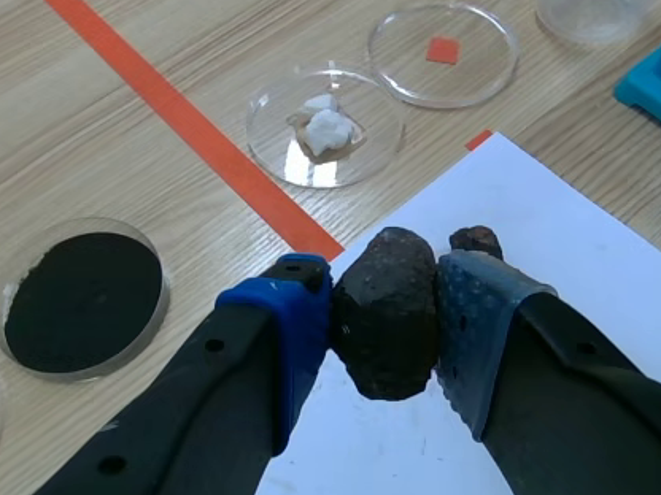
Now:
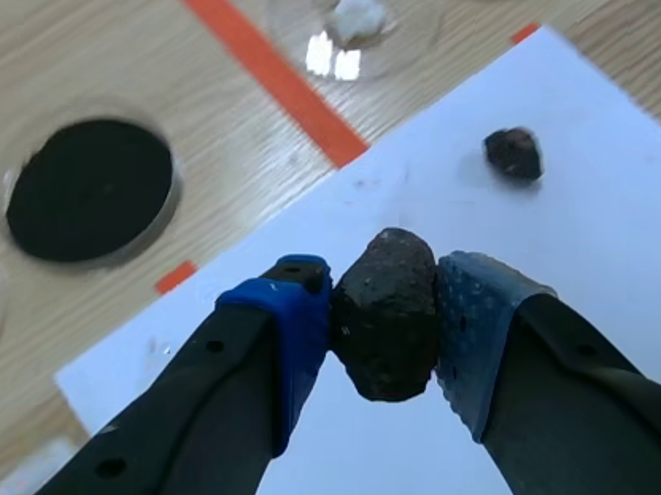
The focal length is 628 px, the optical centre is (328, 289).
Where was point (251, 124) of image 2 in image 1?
[234, 233]
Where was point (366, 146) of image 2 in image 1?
[341, 248]
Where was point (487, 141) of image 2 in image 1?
[452, 239]
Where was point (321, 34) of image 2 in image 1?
[296, 148]
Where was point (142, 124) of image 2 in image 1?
[133, 235]
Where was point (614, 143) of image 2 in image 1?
[568, 234]
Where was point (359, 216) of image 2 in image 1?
hidden
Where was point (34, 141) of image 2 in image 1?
[31, 258]
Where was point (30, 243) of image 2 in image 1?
[27, 354]
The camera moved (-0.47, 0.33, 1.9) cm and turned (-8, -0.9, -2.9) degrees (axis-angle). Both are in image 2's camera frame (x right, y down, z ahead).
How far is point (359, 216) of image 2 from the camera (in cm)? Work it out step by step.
Same point in image 1: hidden, so can't triangulate
Estimated depth: about 29.2 cm
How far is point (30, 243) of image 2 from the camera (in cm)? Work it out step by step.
Same point in image 1: (27, 354)
Lens distortion: small
Without the rotation = (27, 354) rotated by (8, 0.9, 2.9) degrees = (39, 251)
Disparity in x = 39 - 30 = 9 px, too small to triangulate
Estimated depth: about 28.9 cm
